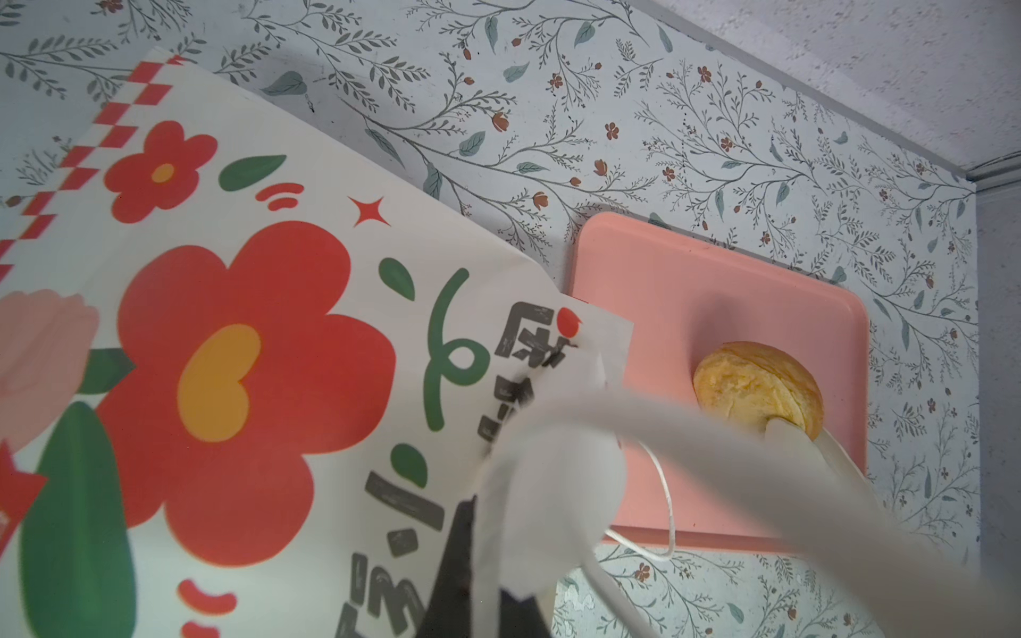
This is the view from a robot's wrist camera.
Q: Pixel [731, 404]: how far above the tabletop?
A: 47 mm
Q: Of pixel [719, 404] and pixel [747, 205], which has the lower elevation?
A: pixel [747, 205]
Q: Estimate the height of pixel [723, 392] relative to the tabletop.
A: 41 mm
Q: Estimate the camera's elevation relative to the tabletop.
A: 291 mm
